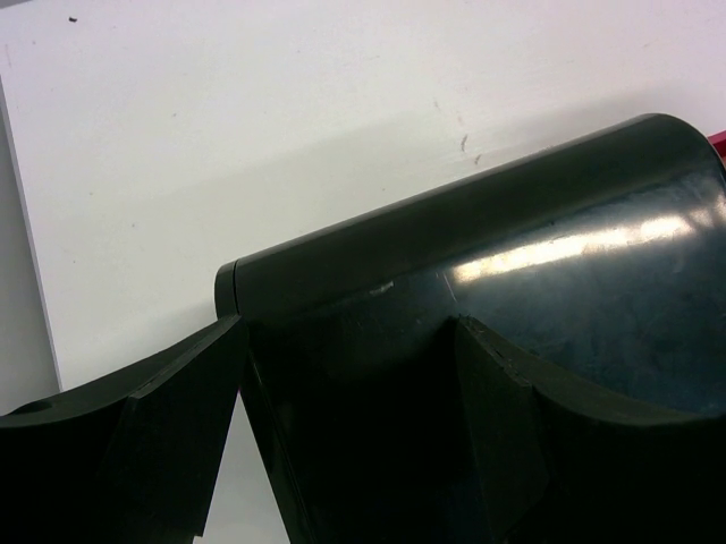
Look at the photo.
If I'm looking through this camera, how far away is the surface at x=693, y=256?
The depth is 15.2 centimetres.

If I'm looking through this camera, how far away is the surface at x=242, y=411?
The depth is 31.6 centimetres.

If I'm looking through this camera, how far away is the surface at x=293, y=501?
The depth is 14.7 centimetres.

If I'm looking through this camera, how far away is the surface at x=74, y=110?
The depth is 35.3 centimetres.

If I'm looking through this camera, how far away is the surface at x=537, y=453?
The depth is 7.8 centimetres.

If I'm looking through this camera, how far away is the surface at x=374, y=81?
The depth is 35.0 centimetres.

